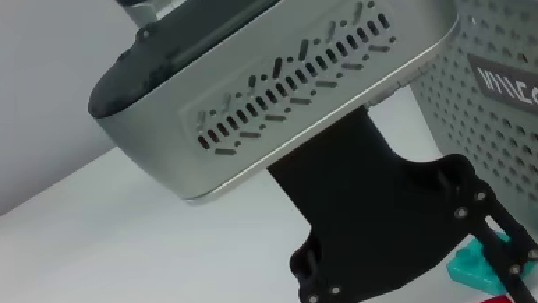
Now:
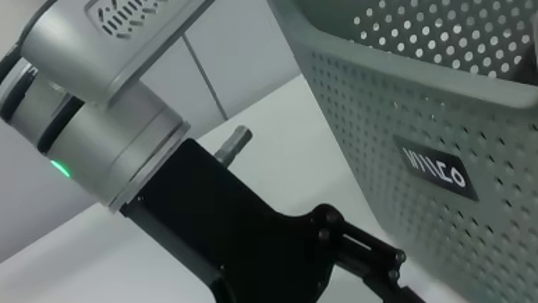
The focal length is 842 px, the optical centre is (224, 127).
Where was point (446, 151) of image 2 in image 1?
[529, 70]
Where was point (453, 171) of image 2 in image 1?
[535, 91]
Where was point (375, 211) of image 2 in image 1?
[438, 139]
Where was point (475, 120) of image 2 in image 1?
out of view
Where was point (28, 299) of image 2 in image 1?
[78, 221]
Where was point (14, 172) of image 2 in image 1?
[63, 96]
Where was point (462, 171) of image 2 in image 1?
out of view
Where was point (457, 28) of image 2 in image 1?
out of view
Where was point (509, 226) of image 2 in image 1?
out of view
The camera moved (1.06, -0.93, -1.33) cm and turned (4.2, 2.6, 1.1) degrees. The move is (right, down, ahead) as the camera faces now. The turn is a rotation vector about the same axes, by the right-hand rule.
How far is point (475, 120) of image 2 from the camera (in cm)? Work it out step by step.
In image 1: out of view, so can't triangulate
Depth by eye ~ 29.8 cm
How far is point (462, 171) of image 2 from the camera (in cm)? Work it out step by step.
In image 1: out of view, so can't triangulate
Depth by eye ~ 33.2 cm
